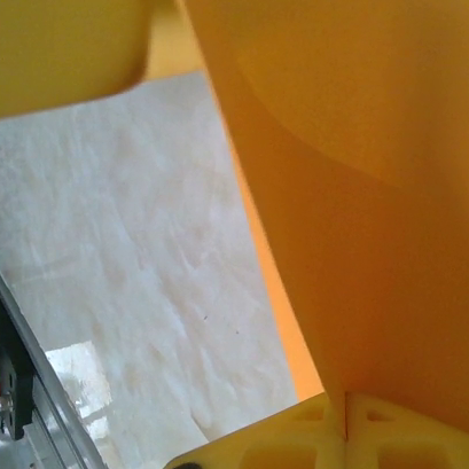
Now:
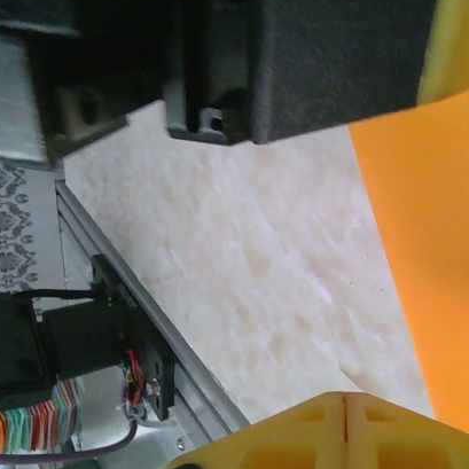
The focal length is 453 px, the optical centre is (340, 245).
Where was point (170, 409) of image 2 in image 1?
[25, 428]
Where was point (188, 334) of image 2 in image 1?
[45, 344]
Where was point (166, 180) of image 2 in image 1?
[28, 161]
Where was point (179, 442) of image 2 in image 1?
[31, 467]
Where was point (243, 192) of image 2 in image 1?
[101, 188]
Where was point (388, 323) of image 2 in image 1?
[241, 373]
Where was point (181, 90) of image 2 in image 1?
moved
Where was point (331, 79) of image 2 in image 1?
moved
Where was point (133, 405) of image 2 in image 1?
out of view
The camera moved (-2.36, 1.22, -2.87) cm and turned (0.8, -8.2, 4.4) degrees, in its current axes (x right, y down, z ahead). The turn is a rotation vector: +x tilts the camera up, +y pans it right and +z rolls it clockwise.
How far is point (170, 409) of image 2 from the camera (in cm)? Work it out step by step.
Same point in image 1: (25, 428)
Lens distortion: too large to triangulate
Depth by eye ≈ 36.1 cm
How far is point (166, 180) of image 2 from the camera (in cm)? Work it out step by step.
Same point in image 1: (28, 161)
Lens distortion: too large to triangulate
Depth by eye ≈ 30.0 cm
